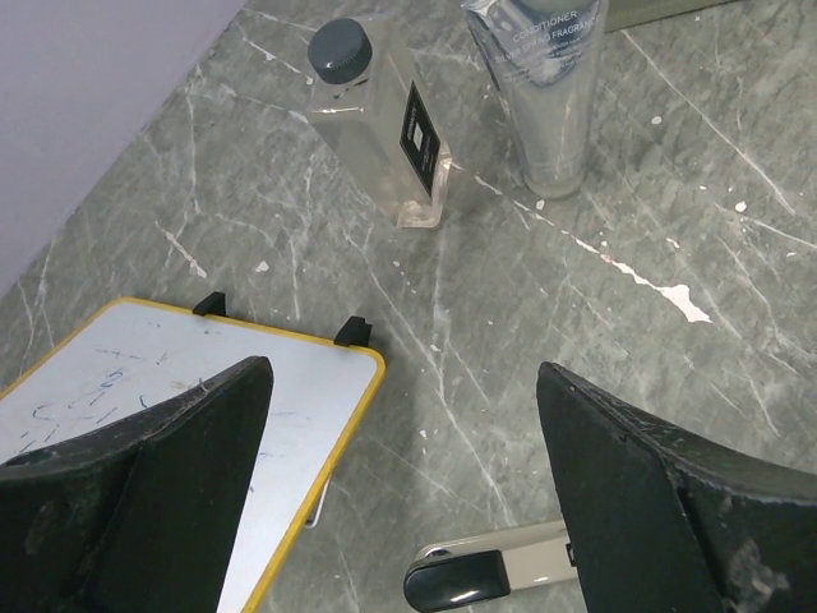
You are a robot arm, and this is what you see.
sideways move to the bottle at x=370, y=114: Left: 1 inch.
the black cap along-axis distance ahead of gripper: 8 inches.
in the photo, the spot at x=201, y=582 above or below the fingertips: Below.
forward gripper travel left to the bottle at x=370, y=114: 8 inches.
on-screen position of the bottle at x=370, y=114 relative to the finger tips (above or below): Above.
